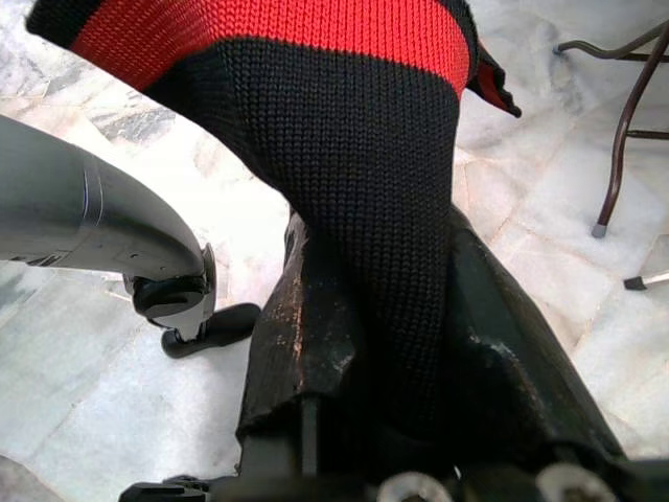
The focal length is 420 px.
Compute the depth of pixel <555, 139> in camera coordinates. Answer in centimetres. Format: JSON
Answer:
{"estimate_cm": 94}
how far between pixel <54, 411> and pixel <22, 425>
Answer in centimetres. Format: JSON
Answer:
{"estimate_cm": 5}
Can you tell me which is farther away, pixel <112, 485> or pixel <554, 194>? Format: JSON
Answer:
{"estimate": "pixel <554, 194>"}
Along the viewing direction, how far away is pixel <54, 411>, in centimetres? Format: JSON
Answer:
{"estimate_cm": 72}
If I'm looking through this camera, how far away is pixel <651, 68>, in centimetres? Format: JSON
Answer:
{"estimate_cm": 81}
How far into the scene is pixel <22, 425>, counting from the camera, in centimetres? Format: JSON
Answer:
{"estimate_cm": 71}
